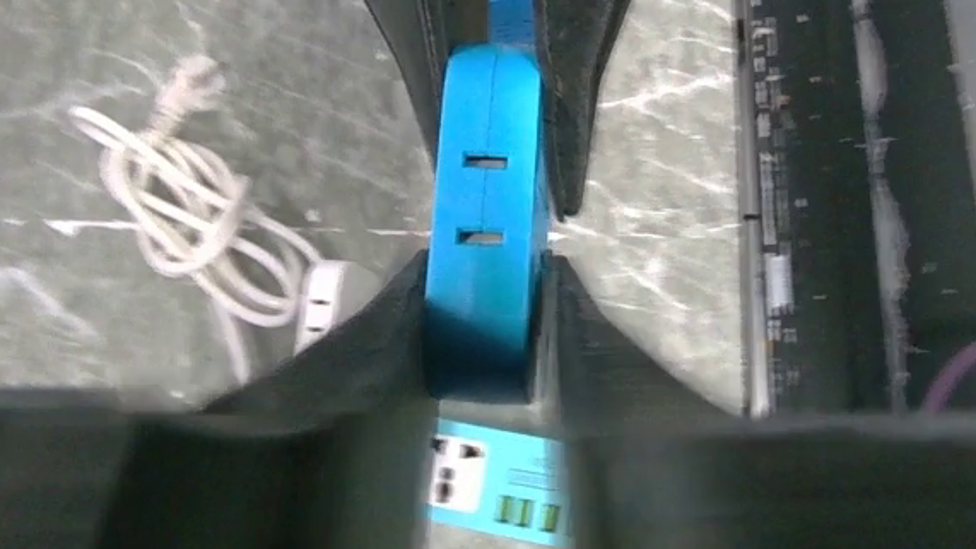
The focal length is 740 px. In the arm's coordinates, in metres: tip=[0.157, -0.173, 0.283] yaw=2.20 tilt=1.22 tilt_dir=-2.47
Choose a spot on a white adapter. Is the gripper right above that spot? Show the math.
White adapter: pixel (339, 284)
Where the gripper would land: (496, 269)
Offset right in the picture: about -0.107 m
Offset up in the picture: about 0.035 m (measured parallel to the ground, though from here the point appears below the landing spot)
Picture right, in the arm's axes = (cos(yaw), sin(yaw)) = (cos(2.20), sin(2.20)) = (-0.589, 0.808)
Picture up, in the arm's axes = (-sin(yaw), cos(yaw)) = (-0.808, -0.589)
Move = offset right * picture right + offset up * picture up = -0.107 * (-0.589, 0.808) + 0.035 * (-0.808, -0.589) = (0.035, -0.107) m
New position = tip + move = (0.157, -0.173) + (0.035, -0.107) = (0.192, -0.280) m
Distance to move = sqrt(0.035^2 + (-0.107)^2) = 0.113 m
Lined up (within 0.02 m)? 0.113 >= 0.02, so no
